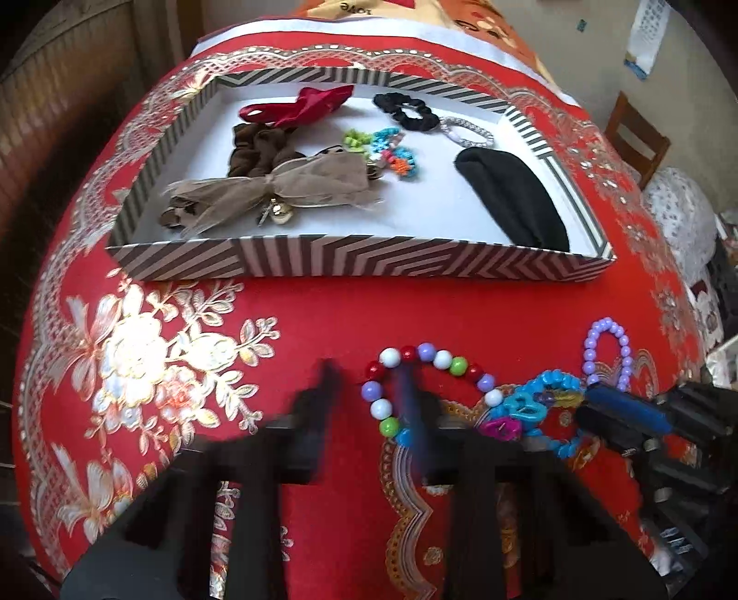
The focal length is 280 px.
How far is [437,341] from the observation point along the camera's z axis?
143mm

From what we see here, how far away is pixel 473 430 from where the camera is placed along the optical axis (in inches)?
3.16

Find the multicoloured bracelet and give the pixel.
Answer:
[434,358]

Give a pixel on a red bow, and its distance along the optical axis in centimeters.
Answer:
(305, 106), 16.6 centimeters

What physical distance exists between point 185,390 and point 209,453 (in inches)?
2.43

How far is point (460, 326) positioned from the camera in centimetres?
14.9

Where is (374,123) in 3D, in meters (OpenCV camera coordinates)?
(0.008, -0.162, 0.221)

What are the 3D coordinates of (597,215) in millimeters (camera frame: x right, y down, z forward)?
(271, -103, 238)

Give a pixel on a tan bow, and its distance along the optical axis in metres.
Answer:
(295,189), 0.147 metres

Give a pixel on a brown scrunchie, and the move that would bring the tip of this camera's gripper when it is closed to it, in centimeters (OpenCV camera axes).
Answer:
(258, 148), offset (-7.2, -13.9, 3.2)

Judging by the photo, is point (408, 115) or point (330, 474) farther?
point (408, 115)

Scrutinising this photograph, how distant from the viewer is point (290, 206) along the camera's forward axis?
155 mm

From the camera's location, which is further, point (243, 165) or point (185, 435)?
point (243, 165)

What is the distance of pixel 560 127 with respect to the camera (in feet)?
1.043

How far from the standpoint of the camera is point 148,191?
5.22 inches

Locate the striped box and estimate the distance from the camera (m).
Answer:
(351, 263), 0.136 m

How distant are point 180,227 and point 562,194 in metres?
0.301

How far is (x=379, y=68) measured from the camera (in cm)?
26.3

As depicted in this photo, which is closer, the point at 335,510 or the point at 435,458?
the point at 435,458

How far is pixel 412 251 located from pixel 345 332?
0.166 feet

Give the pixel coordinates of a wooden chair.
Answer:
(643, 122)

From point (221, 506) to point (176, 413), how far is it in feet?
0.164

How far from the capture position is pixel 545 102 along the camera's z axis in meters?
0.314
